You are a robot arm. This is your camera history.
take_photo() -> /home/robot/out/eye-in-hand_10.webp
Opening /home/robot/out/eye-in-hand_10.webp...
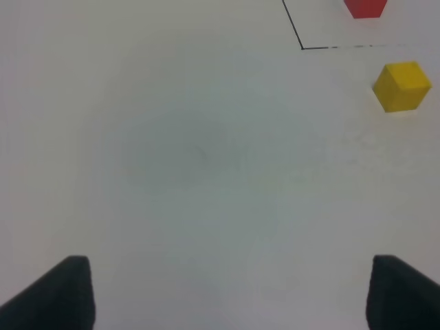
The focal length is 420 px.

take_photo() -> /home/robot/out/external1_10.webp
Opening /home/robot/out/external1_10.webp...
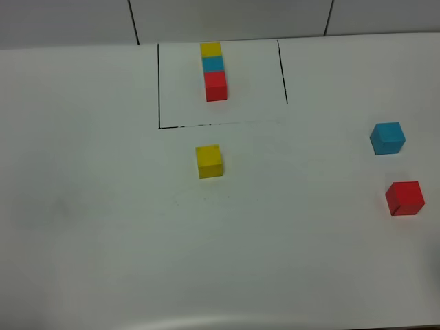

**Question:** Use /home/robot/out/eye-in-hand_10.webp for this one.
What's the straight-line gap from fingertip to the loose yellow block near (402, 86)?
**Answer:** 374 millimeters away.

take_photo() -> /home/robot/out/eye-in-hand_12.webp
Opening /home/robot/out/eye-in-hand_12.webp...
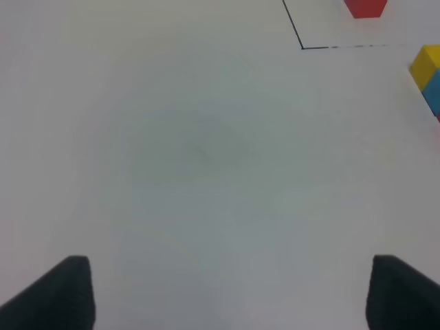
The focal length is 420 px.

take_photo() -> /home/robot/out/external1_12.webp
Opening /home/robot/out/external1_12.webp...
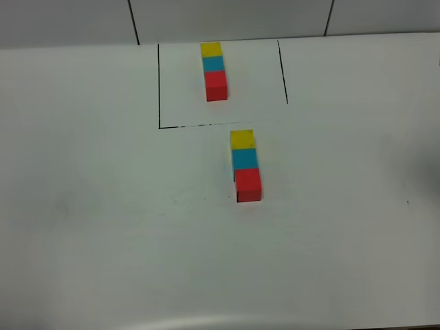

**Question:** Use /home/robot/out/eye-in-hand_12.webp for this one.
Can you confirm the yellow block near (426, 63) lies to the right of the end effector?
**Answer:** yep

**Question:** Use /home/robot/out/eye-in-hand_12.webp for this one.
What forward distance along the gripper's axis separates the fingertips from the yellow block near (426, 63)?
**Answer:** Around 366 millimeters forward.

